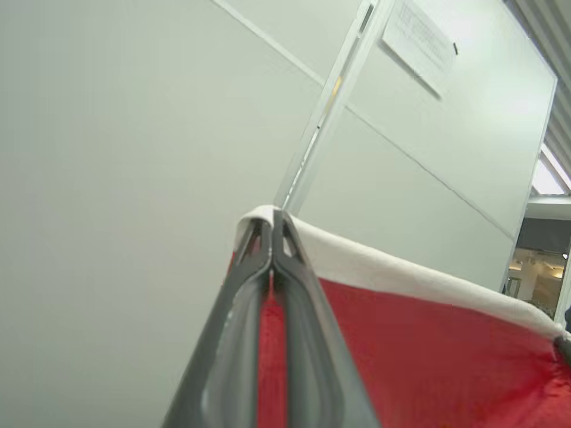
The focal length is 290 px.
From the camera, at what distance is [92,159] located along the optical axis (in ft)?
1.40

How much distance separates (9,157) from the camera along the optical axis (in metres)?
0.38

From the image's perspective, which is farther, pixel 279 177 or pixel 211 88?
pixel 279 177

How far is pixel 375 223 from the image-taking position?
69.8 centimetres

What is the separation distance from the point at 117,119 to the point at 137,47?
117 millimetres

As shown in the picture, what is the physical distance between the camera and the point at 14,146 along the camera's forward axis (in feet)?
1.25

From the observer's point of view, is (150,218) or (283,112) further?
(283,112)

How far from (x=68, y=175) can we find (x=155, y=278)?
0.21 meters

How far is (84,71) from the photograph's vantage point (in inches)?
15.95

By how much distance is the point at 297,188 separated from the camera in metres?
0.58

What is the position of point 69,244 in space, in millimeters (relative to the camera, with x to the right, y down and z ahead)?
(-337, 48, 423)

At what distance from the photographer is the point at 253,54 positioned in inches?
19.94

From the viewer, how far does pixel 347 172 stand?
0.64 meters

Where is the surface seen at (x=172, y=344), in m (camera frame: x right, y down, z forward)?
(-0.203, 0.236, 0.513)

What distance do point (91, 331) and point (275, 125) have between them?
476 mm

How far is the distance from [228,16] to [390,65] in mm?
381
